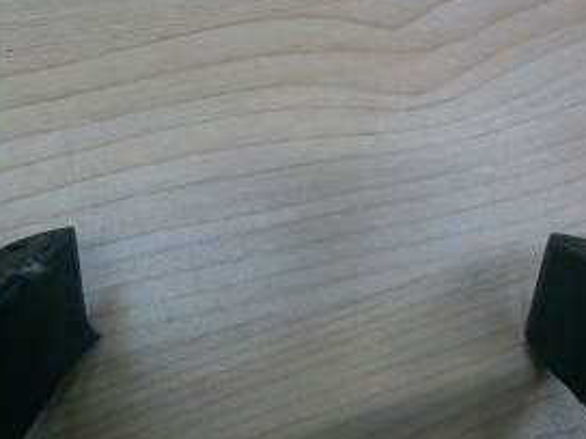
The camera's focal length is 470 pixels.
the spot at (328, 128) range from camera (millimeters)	122
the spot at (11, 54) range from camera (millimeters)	126
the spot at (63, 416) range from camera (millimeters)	88
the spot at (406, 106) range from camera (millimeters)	126
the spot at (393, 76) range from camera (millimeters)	130
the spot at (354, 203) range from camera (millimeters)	113
